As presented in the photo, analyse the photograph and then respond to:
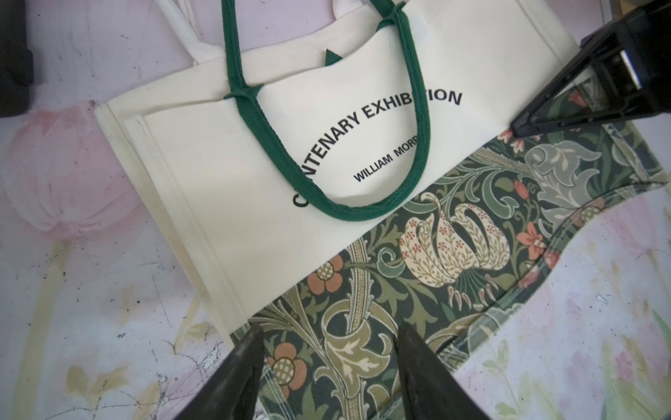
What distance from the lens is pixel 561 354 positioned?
259mm

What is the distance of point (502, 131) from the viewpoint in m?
0.277

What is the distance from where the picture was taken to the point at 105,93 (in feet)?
0.664

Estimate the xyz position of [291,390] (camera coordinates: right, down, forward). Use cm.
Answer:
(-3.2, 14.0, 18.9)

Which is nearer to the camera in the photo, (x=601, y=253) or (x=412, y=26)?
(x=412, y=26)

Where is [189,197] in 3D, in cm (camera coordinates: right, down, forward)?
(-12.0, -0.5, 20.1)

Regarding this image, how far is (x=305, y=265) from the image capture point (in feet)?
0.682

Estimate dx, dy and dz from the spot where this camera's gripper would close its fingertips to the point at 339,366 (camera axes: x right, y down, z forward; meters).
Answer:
(0.007, 0.079, 0.105)

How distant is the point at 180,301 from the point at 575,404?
0.406 metres

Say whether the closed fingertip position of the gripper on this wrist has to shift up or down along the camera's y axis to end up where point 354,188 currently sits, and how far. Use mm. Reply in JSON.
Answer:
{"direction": "up", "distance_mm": 65}

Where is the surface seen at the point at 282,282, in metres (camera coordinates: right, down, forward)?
(-0.042, 0.063, 0.202)

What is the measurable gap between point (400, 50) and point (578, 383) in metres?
0.395

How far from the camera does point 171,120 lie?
20.9 cm

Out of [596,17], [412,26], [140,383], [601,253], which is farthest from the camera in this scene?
[596,17]

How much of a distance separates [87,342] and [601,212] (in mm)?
553

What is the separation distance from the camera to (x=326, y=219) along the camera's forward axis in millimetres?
216

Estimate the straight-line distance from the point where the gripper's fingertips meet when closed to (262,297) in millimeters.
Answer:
120

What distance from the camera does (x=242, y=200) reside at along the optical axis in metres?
0.207

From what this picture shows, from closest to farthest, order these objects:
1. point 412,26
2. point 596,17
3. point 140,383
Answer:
point 140,383, point 412,26, point 596,17

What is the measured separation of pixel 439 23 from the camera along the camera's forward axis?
0.923 ft

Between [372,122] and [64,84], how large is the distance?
27.0 cm

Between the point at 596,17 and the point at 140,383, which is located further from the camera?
the point at 596,17

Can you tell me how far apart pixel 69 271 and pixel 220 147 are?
0.139 metres

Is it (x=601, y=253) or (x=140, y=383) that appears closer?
(x=140, y=383)

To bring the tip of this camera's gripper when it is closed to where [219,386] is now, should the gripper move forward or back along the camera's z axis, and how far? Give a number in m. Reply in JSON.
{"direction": "back", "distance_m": 0.030}

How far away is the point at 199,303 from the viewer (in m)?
0.190

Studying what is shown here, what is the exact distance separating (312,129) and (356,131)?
46 mm
